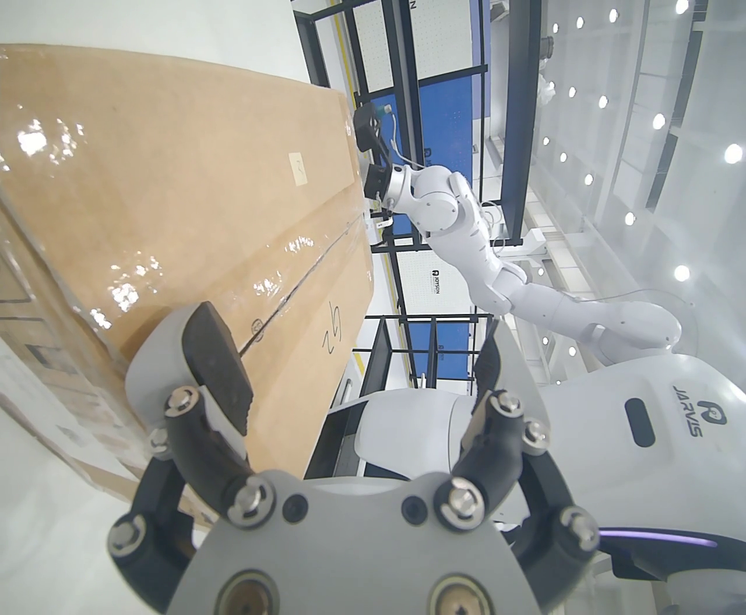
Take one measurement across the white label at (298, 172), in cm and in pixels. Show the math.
Real size ≈ 2.0 cm
Edges: (294, 153), (302, 184)
Size in pixels = √((302 − 294)² + (184 − 153)²) = 32 px
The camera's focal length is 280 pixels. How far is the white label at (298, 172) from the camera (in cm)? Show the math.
Distance = focal length × real size / size in pixels = 280 × 2.0 / 32 = 17.5 cm
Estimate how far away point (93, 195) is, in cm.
7.5
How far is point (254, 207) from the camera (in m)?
0.14
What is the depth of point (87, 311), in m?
0.07
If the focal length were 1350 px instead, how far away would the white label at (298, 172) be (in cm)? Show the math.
Distance = focal length × real size / size in pixels = 1350 × 2.0 / 32 = 84.4 cm
